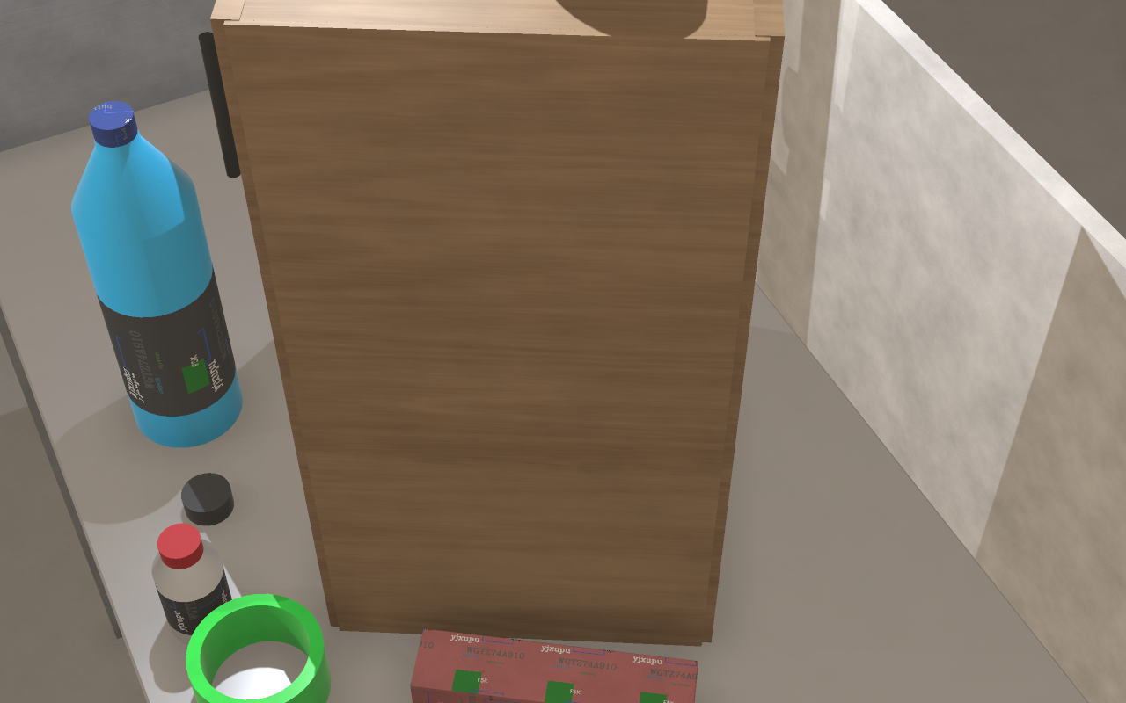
Prompt: What depth would a depth sensor at the camera report for the cap at [208, 499] in meters? Just the number.
Response: 1.28

Prompt: is the surface at [391, 297] nearer to camera compared to the bottle at [156, 285]
(Y/N)
Response: Y

Prompt: Which is further off, the surface at [58, 112] or the surface at [26, 650]?
Response: surface at [26, 650]

Prompt: Find the depth of the surface at [351, 647]. (Unit: meters) Just the number.
Response: 1.22

Prompt: Please report the distance between the lens and the surface at [1005, 479]. (Unit: meters) Just the number.
Response: 1.48

Prompt: Estimate how far from the lens the surface at [260, 300] is. (Unit: meters) Just the number.
Response: 1.45

Prompt: How long would a straight line from the bottle at [156, 285] to the cap at [208, 499] be in meters? Just the number.
Response: 0.18

Prompt: Taking depth into account, what's the distance between the surface at [1005, 479] and the surface at [192, 445] in meters? Just the number.
Response: 0.71

